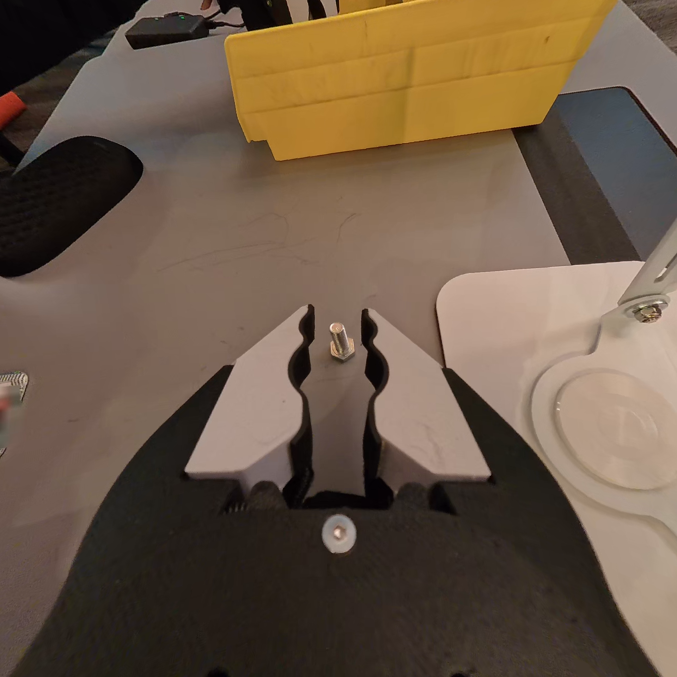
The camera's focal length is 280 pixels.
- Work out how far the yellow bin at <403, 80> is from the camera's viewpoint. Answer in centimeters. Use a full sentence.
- The yellow bin at <403, 80> appears at a camera distance of 23.4 cm.
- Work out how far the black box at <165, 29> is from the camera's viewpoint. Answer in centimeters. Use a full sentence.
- The black box at <165, 29> appears at a camera distance of 46.2 cm.
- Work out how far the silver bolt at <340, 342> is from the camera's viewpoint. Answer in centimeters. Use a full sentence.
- The silver bolt at <340, 342> appears at a camera distance of 18.4 cm.
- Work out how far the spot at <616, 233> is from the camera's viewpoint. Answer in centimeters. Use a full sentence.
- The spot at <616, 233> appears at a camera distance of 22.0 cm.
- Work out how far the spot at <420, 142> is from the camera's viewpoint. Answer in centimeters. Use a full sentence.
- The spot at <420, 142> appears at a camera distance of 29.0 cm.
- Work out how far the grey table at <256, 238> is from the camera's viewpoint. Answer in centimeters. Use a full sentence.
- The grey table at <256, 238> appears at a camera distance of 26.2 cm.
